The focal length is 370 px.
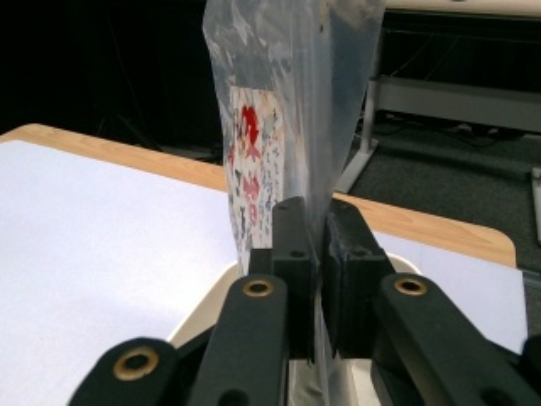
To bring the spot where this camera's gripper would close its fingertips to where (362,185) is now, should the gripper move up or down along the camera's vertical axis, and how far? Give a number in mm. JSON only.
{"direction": "up", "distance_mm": 83}

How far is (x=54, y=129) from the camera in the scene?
65.2cm

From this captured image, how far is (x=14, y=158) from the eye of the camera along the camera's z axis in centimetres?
54.2

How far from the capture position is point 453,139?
1.868 m

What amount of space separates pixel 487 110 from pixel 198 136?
127.0 centimetres

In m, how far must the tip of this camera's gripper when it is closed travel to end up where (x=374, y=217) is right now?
0.329

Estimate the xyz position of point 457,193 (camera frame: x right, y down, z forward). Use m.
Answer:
(0.783, -0.039, 1.511)

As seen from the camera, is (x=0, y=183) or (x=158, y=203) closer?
(x=158, y=203)

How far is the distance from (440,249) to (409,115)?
175.0 cm

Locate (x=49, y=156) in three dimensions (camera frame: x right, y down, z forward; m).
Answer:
(-0.321, -0.068, 0.542)

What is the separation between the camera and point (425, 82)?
4.917 ft

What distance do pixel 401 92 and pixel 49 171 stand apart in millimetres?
1413

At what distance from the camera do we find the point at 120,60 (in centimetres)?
145.1

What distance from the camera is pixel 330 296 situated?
0.083 metres

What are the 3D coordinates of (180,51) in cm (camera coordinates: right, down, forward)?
(-37.3, -62.7, 152.9)

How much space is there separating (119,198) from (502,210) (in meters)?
1.465

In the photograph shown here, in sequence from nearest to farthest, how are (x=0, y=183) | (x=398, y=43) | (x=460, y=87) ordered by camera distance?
1. (x=0, y=183)
2. (x=460, y=87)
3. (x=398, y=43)

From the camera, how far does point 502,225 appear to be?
53.09 inches

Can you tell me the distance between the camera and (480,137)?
1.869 meters

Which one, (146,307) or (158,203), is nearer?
(146,307)

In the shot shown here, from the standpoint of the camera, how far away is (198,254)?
372 mm

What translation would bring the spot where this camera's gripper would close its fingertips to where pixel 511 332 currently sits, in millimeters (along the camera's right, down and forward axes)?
(183, 98, 177)

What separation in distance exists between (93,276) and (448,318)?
35.9 centimetres

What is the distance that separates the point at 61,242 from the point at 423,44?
1.712 metres

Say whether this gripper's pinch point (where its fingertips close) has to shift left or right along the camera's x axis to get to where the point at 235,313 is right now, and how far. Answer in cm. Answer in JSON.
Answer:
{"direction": "left", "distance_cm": 1.8}

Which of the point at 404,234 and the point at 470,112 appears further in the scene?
the point at 470,112

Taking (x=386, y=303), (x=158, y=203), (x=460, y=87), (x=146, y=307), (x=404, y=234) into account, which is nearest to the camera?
(x=386, y=303)
